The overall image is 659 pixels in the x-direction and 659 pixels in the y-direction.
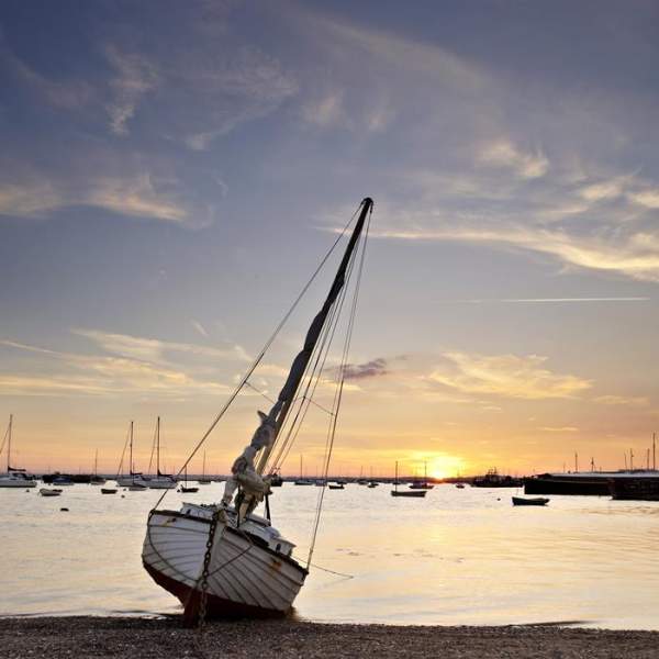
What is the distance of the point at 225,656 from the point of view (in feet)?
60.1

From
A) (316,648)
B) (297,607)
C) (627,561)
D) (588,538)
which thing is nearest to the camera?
(316,648)

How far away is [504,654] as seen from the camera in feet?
63.8

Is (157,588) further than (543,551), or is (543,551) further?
(543,551)

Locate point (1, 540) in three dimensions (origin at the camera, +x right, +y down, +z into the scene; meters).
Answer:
(-27.44, 17.70, 62.19)

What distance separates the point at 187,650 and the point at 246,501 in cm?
629

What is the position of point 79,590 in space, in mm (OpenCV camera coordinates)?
(-12161, 12695, 36156)

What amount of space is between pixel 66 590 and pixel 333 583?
44.9 feet

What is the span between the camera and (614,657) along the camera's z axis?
745 inches

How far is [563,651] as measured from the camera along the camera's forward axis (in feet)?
64.9

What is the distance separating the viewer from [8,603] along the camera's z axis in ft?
105

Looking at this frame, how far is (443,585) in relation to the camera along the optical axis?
40.0 meters

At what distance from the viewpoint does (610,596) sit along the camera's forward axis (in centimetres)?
3544

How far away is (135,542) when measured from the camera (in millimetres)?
64125

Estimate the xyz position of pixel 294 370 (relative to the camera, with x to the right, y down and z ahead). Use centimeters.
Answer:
(-123, 147, 2644)

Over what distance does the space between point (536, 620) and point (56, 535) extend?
52.9 meters

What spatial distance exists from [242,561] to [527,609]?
15167mm

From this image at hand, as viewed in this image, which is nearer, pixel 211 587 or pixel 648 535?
pixel 211 587

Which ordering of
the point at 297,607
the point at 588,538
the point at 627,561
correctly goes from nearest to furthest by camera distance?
the point at 297,607 < the point at 627,561 < the point at 588,538

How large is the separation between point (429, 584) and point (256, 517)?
18812mm

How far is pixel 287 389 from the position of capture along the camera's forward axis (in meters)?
26.1

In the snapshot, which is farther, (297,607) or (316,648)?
(297,607)

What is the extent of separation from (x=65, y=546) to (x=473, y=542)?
37.5 m
